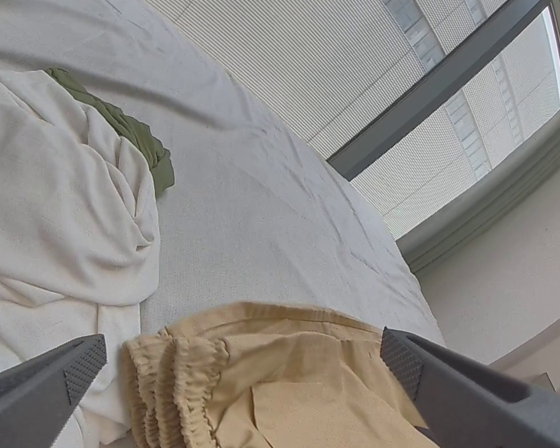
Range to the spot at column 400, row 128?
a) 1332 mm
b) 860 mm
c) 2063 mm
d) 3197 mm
a)
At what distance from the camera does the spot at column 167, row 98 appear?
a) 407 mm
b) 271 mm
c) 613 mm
a)
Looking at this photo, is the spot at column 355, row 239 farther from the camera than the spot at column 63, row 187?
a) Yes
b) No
a)
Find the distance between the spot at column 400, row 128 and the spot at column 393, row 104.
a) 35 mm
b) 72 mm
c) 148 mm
c)
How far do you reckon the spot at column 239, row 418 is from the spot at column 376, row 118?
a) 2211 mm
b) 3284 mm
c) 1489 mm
c)
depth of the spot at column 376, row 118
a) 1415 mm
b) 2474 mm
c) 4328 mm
a)
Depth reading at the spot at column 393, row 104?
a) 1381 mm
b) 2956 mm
a)
